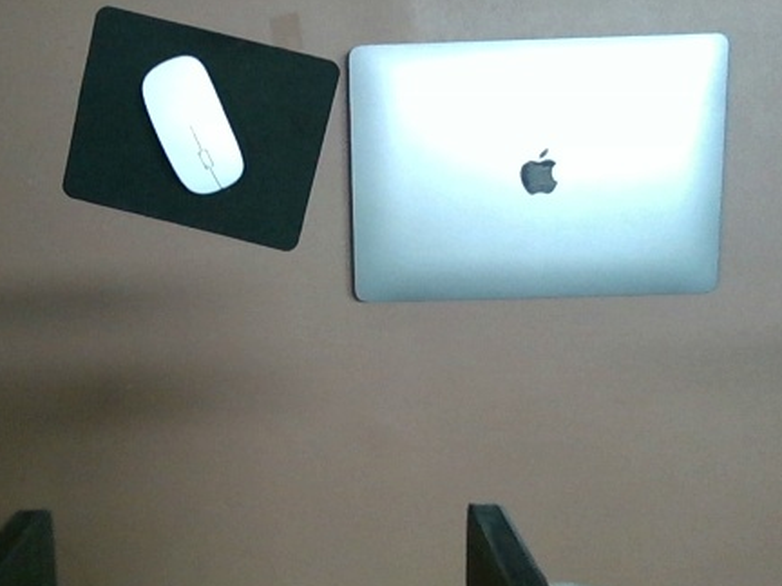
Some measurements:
[request] Would light from a torch held at the white mouse have to travel right or left across the picture to reach the laptop?
(A) left
(B) right
[reply] (B)
[request] To widen the gap between the laptop and the white mouse, which way in the picture should the laptop be slid, left or right?
(A) right
(B) left
[reply] (A)
[request] For a product photo, which of the white mouse or the laptop would need the bigger light tent?
(A) the white mouse
(B) the laptop
[reply] (B)
